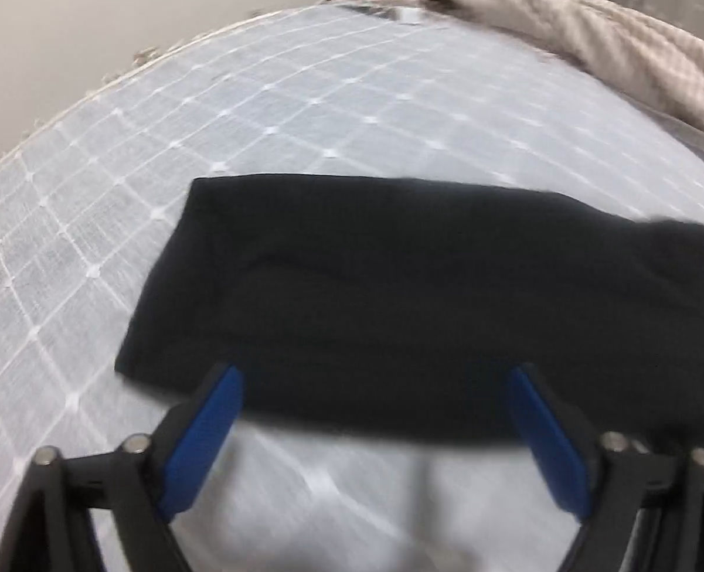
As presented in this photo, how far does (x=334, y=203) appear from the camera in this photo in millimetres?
219

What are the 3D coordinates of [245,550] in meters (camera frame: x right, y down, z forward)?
(-0.049, 0.117, 0.123)

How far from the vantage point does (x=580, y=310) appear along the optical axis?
7.02 inches

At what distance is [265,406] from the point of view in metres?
0.160

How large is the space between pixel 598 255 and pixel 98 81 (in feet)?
3.890

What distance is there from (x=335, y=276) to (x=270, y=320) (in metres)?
0.044

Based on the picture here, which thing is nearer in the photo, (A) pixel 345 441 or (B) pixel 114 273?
(A) pixel 345 441

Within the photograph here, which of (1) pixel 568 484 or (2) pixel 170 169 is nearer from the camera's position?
(1) pixel 568 484

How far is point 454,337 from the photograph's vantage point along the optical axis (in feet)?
0.577

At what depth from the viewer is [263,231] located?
0.216 metres

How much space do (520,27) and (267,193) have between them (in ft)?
2.186

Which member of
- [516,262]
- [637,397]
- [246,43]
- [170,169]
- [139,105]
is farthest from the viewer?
[246,43]

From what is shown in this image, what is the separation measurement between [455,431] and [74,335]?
0.782 ft

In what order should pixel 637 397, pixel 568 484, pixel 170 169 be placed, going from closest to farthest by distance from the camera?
pixel 568 484
pixel 637 397
pixel 170 169

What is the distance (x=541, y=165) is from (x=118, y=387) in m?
0.378

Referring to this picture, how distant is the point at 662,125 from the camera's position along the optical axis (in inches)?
16.50

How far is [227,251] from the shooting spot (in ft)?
0.692

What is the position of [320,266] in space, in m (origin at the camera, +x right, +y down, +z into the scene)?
(-0.018, -0.011, 0.204)

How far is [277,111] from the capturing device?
33.5 centimetres

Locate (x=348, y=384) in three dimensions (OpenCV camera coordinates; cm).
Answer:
(-0.2, 4.5, 16.2)

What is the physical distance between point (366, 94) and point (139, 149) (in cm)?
25.2

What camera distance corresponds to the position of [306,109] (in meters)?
0.337

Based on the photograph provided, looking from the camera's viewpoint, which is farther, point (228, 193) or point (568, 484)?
point (228, 193)
